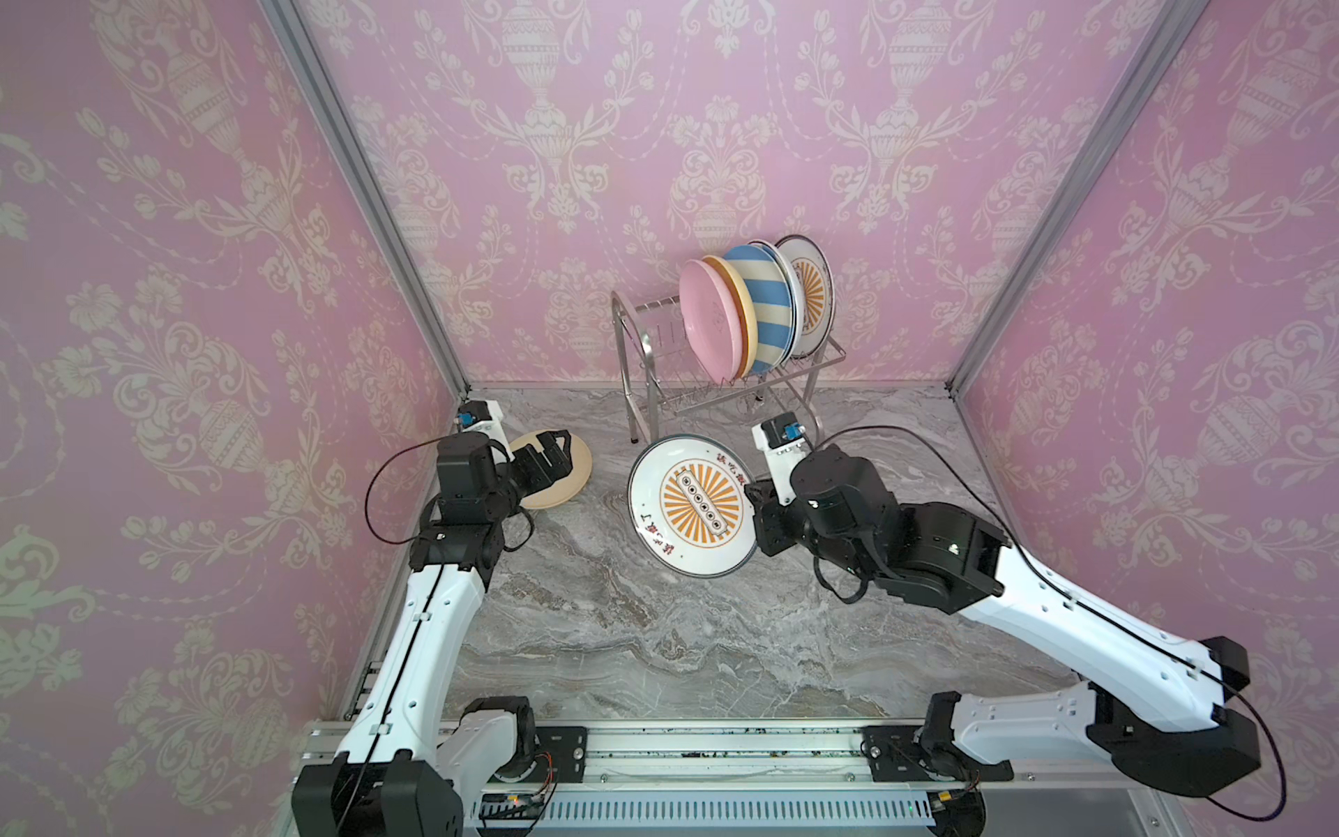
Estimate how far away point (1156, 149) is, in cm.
75.6
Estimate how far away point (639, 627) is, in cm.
88.1
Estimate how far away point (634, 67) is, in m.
0.771
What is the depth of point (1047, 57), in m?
0.751
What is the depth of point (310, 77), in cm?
75.6
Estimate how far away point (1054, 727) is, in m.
0.515
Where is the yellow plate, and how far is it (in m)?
(748, 315), 0.733 m
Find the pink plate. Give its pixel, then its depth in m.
(704, 312), 0.875 m
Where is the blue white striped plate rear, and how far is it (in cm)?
(769, 290), 79.3 cm
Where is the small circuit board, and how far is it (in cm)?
(508, 806), 74.7 cm
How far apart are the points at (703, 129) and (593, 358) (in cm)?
54.8
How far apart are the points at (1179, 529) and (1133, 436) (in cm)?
14.8
